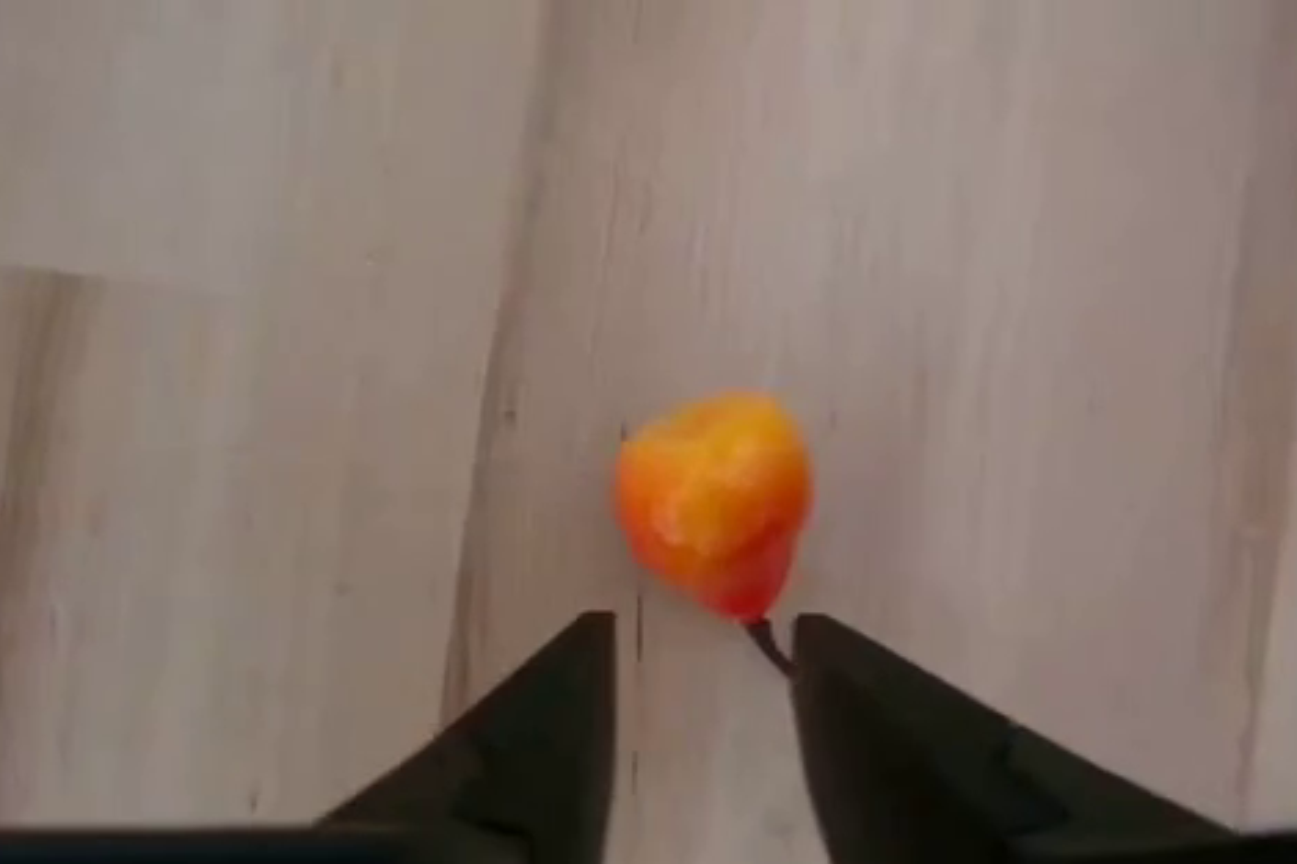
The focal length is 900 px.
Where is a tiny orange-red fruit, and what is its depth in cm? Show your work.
Location: (716, 465)
Edges: (713, 398), (713, 608)
Apparent span = 608 - 398 = 210 px
Physical span ≈ 3.2 cm
Distance = focal length * physical span / apparent span = 900 * 3.2 / 210 = 13.7 cm
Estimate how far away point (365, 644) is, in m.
0.148
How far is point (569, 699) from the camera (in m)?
0.080
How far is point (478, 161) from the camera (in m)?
0.149
